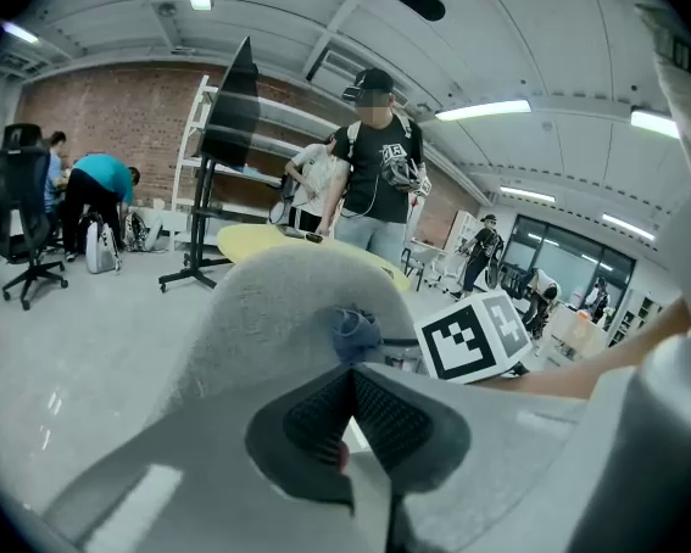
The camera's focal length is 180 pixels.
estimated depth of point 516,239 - 3.68 m
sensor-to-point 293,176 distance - 1.30 m
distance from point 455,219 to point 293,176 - 4.18 m
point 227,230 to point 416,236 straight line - 3.82 m
